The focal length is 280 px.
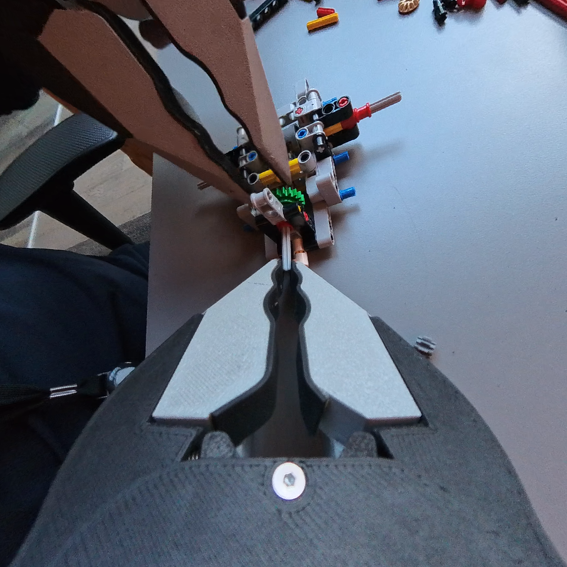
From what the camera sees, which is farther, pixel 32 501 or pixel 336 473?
pixel 32 501

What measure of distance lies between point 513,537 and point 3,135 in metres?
3.474

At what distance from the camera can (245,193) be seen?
5.69 inches

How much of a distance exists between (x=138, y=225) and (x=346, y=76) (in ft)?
4.619

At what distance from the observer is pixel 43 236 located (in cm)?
170.2

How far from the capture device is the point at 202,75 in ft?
0.847

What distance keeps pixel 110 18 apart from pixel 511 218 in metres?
0.182

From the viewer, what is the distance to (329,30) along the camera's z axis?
20.9 centimetres

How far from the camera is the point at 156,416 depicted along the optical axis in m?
0.064

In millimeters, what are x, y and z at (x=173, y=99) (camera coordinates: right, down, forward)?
(-49, -82, 128)

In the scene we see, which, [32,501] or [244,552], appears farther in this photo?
[32,501]

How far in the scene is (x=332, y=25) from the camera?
0.209 meters

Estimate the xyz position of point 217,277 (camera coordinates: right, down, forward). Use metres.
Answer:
(-0.044, -0.004, 0.186)

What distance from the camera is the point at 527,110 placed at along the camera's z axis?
137 mm

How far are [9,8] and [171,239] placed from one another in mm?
129

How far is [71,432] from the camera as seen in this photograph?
20.1cm

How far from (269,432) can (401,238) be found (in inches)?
4.80

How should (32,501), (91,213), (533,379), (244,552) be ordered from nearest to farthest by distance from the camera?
1. (244,552)
2. (533,379)
3. (32,501)
4. (91,213)

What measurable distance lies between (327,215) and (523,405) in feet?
0.390

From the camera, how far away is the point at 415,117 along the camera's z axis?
16.1 cm

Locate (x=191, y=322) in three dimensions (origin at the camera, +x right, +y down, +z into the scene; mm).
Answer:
(-30, 13, 93)

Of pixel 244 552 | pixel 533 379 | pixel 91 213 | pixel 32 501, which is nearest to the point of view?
pixel 244 552
